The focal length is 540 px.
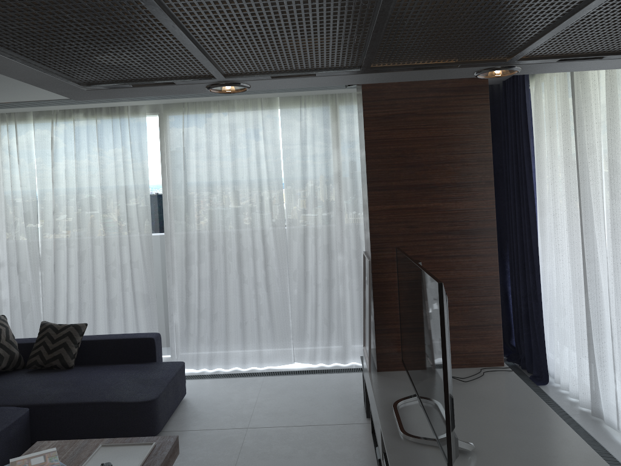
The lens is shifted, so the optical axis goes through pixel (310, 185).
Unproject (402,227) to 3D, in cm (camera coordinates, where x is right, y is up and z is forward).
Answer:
(58, -26, 337)

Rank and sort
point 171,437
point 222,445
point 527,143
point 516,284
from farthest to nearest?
point 516,284
point 527,143
point 222,445
point 171,437

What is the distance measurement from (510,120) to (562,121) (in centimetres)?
86

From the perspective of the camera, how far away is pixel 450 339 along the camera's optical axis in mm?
3355

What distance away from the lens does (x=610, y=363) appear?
3439mm

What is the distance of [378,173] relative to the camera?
3.37m

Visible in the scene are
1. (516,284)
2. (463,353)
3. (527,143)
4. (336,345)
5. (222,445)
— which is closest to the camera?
(463,353)

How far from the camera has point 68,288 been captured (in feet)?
17.0

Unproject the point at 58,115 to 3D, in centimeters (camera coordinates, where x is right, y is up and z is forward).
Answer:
(-244, 67, 519)

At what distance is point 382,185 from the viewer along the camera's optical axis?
3372 millimetres

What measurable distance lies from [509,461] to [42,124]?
4856mm

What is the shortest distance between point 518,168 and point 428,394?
277cm

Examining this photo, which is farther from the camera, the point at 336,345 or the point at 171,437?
the point at 336,345

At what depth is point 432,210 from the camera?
3362 millimetres

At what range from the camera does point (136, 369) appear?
13.9ft

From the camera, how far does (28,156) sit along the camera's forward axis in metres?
5.19

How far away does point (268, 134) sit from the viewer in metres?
5.10

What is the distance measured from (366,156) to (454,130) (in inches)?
22.6

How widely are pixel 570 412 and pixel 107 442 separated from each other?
3.08 metres

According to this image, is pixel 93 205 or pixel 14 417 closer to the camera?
pixel 14 417

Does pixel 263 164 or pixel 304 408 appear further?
pixel 263 164

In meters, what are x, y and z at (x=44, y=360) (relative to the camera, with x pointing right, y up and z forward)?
(-2.14, -1.41, 4.32)

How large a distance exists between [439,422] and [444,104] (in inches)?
75.5
